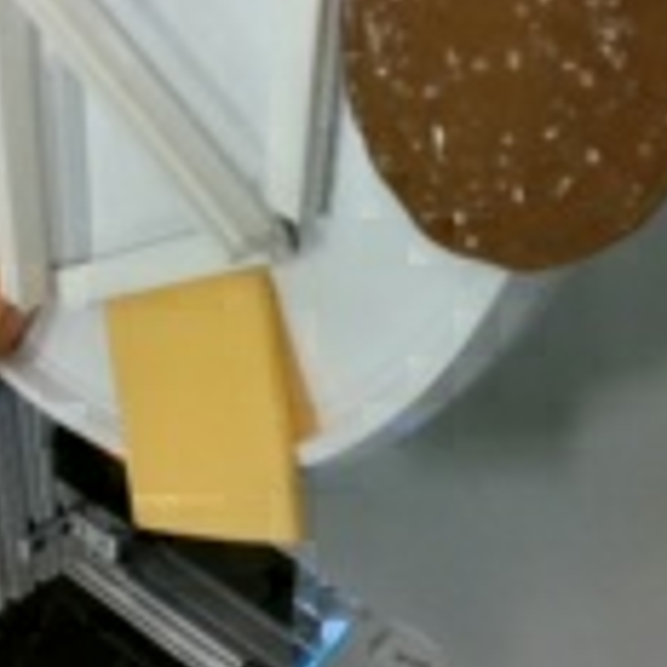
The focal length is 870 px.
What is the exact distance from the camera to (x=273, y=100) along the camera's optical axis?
0.17 metres

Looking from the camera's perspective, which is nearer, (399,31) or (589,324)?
(399,31)

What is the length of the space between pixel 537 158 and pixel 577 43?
0.02m

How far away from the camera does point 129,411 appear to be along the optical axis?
23.4 centimetres

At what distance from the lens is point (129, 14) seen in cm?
18.6

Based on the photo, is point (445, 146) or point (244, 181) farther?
point (244, 181)

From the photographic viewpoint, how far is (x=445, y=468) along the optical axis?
0.30 metres

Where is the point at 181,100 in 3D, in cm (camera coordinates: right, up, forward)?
(-3.1, 4.7, 18.2)

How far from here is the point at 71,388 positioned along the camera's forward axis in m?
0.27

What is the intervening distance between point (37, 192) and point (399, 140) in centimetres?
10.9

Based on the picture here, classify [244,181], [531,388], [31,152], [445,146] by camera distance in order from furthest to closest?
[531,388] > [31,152] > [244,181] > [445,146]

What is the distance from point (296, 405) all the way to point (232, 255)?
4.4cm

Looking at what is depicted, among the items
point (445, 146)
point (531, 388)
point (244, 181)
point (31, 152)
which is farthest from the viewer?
point (531, 388)

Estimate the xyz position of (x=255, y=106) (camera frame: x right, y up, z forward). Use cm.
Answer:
(-1.6, 4.6, 17.9)

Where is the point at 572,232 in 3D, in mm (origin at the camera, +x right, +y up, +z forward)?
(36, 15, 131)

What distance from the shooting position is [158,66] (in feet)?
0.60

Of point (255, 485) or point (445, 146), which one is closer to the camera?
point (445, 146)

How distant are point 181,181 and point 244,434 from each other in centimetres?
6.2

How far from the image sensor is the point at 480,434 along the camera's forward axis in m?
0.28

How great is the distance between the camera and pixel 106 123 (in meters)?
0.21

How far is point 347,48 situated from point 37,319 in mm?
149

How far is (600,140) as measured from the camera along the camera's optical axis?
124 millimetres

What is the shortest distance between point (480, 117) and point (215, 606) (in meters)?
0.65
